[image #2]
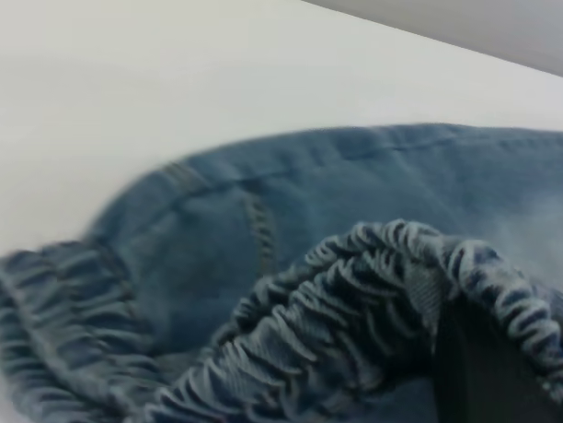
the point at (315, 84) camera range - 350 mm.
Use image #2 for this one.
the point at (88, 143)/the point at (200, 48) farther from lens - The point at (200, 48).
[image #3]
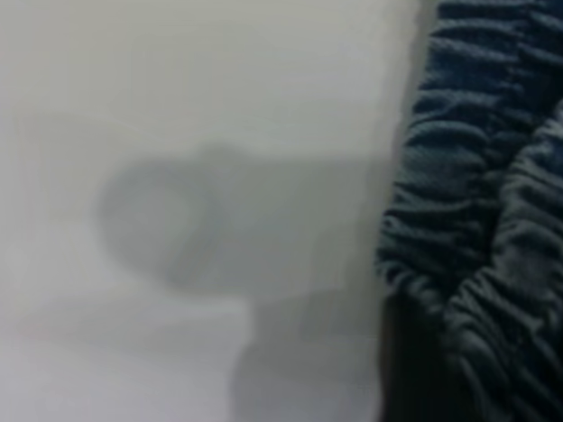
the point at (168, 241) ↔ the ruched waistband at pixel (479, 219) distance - 67 mm.
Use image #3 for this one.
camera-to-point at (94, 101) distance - 116 mm.
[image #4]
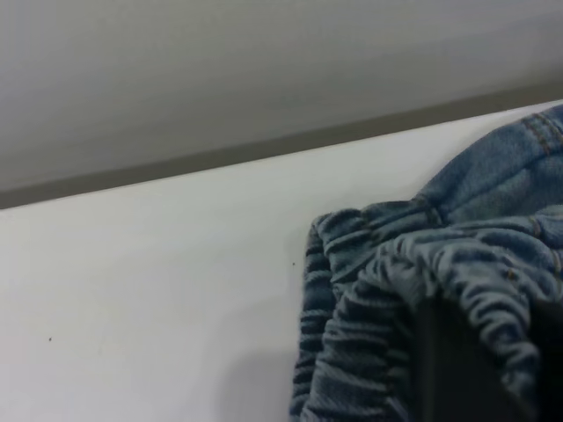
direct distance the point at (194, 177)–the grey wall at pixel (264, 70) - 64 mm.
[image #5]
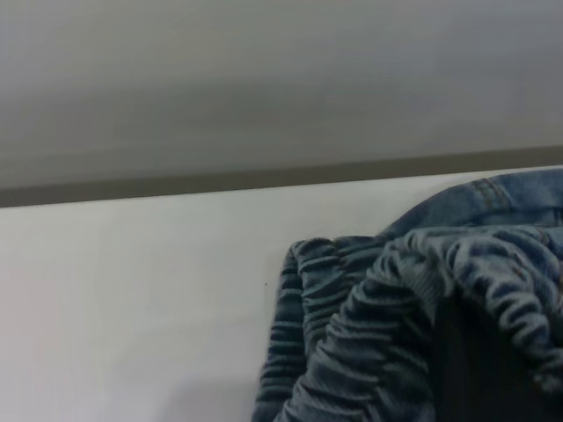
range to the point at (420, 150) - 303 mm.
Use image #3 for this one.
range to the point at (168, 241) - 116 mm.
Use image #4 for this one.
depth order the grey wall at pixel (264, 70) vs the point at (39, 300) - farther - The grey wall at pixel (264, 70).
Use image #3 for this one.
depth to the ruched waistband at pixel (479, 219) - 121 mm.
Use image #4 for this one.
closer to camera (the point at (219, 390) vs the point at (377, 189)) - The point at (219, 390).
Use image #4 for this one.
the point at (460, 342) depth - 105 mm.
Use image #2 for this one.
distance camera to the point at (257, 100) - 318 mm.
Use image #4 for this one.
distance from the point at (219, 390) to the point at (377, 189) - 92 mm.
